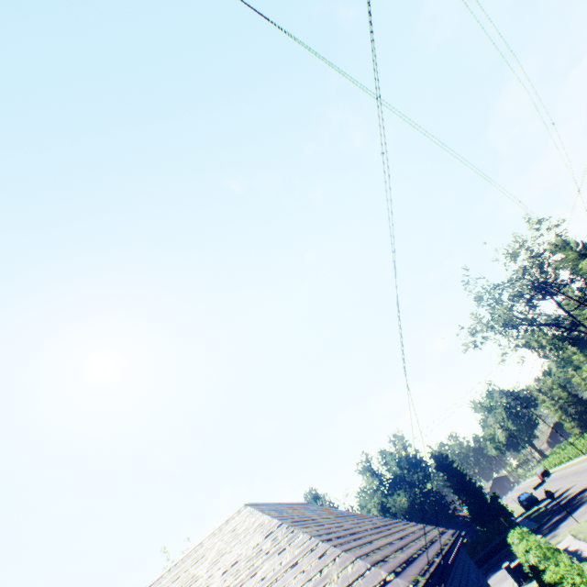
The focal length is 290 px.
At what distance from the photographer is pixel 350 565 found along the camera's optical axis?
5266 mm

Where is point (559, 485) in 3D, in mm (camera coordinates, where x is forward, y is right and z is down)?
(37969, 34350, 24858)

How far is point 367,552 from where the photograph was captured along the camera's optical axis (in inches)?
231

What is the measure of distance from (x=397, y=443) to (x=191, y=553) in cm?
3005

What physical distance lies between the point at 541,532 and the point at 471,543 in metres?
9.35

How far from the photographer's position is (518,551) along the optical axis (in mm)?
12016

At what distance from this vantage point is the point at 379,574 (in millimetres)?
4723

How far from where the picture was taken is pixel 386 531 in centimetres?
903

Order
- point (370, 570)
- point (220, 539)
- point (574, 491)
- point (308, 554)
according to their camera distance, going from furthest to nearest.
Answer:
point (574, 491) → point (220, 539) → point (308, 554) → point (370, 570)

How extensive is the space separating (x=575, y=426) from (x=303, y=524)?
93.2 meters

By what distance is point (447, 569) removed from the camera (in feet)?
17.5

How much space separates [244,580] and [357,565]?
3.76 meters

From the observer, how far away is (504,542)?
28266 mm

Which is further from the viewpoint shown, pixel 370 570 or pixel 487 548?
pixel 487 548

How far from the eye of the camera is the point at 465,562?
9.77m

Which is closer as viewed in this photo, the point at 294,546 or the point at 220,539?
the point at 294,546

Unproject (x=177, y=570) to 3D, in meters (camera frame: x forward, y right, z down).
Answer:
(10.38, -4.10, 9.81)

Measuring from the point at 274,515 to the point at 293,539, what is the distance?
8.18 ft

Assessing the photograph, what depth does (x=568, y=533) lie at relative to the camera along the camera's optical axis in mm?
17938

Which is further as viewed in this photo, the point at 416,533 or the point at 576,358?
the point at 576,358

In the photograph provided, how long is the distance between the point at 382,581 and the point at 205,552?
8.13m

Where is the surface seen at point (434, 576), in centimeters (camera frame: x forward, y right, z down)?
(538, 258, 519)

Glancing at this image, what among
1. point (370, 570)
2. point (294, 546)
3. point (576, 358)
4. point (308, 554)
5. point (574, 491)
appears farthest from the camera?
point (576, 358)
